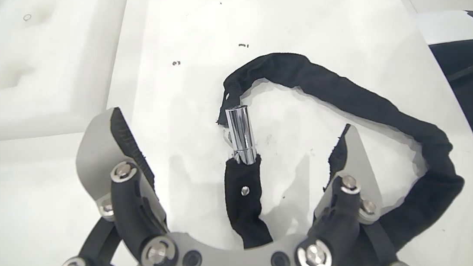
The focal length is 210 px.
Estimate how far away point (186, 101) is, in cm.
21.8
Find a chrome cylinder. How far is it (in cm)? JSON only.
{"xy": [241, 133], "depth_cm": 16.3}
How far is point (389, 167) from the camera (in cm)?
17.7
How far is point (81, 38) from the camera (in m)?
0.212
